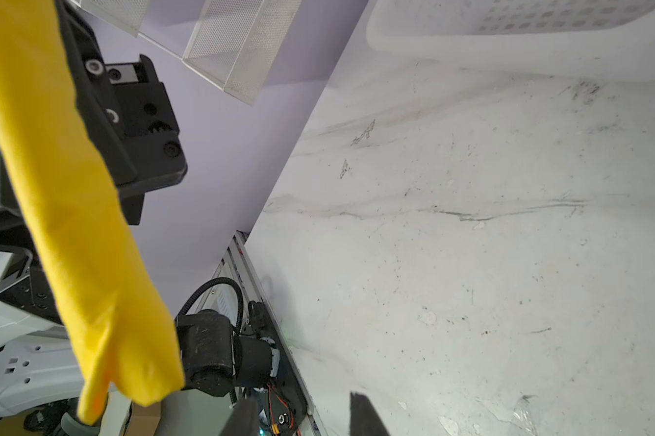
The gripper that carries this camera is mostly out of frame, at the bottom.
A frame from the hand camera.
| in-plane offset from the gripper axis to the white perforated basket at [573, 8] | right 24 cm and up 12 cm |
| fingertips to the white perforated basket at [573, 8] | 38 cm |
